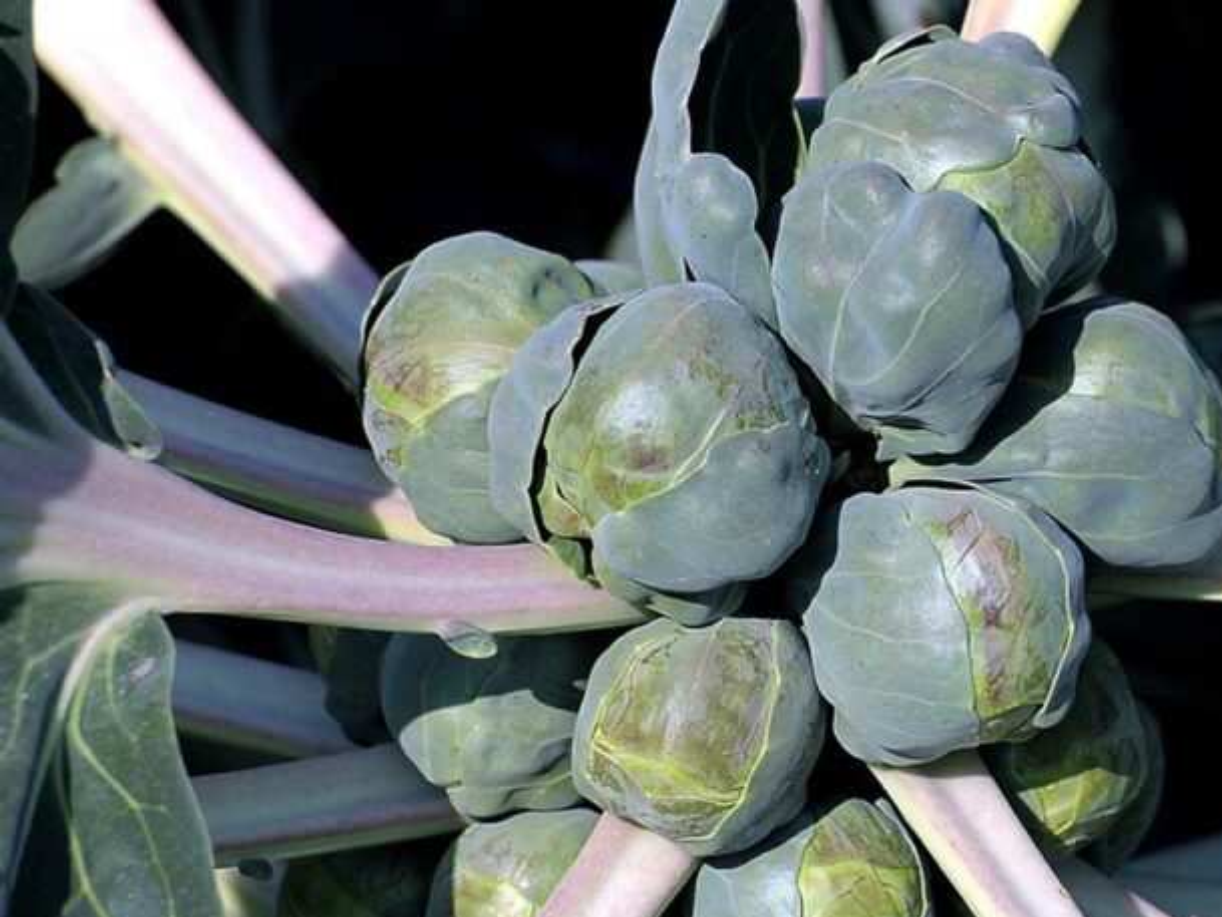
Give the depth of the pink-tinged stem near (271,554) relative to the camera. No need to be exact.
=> About 36 centimetres.
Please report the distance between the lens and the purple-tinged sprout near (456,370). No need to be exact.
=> About 38 centimetres.
